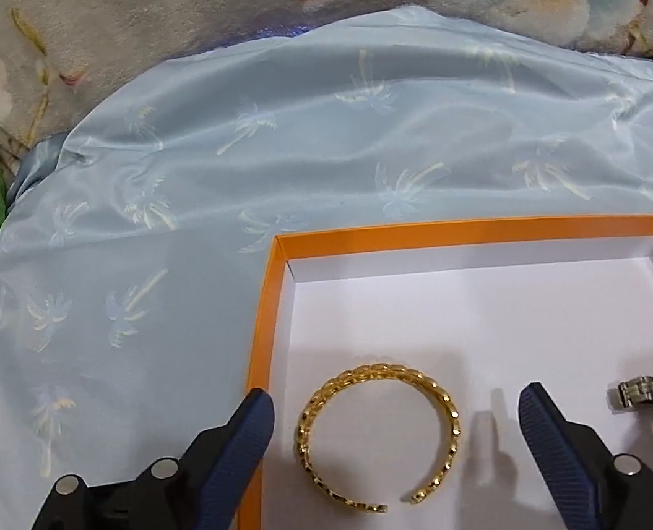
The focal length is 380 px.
> Find the depth of the surface at (306, 504).
a: 11.6 centimeters b: 7.4 centimeters
a
> Say which is more distant from the camera: the surface at (342, 299) or the surface at (641, 47).
a: the surface at (641, 47) b: the surface at (342, 299)
a
> Tell me the distance from the camera to the surface at (516, 529).
a: 3.6 centimeters b: 9.4 centimeters c: 5.8 centimeters d: 15.3 centimeters
b
> What's the distance to the surface at (257, 436) from the camera position?
a: 9.8 centimeters b: 6.3 centimeters c: 15.1 centimeters
a
> Pick the farther one: the surface at (575, 14) or the surface at (164, 428).
a: the surface at (164, 428) b: the surface at (575, 14)
b
